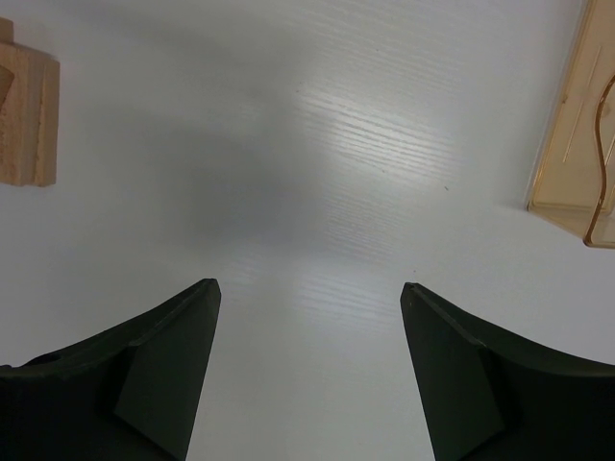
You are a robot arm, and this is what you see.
Which side of the fingers is the translucent tan plastic tray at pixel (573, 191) on, and how far over? Round it. Write numbers in words.
Nineteen centimetres to the right
What distance separates the translucent tan plastic tray from the camera? Round it. Write numbers in words.
Twenty-eight centimetres
